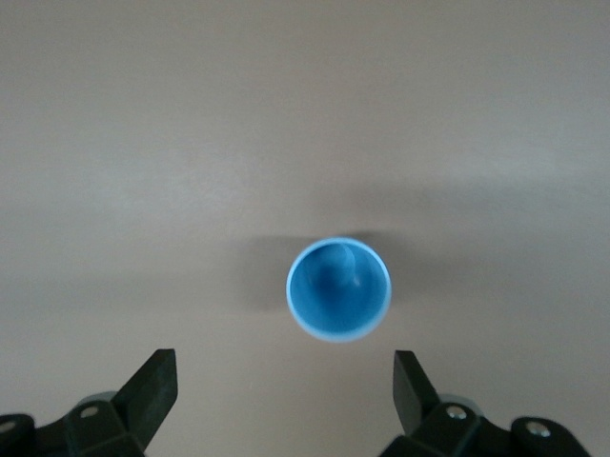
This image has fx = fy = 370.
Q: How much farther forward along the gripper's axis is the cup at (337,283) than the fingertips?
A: Around 9.0 in to go.
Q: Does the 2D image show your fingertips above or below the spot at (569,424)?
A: In the 2D image, the fingertips are above the spot at (569,424).
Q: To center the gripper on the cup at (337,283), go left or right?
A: Should be right.
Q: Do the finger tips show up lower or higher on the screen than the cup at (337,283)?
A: The finger tips are lower in the frame.
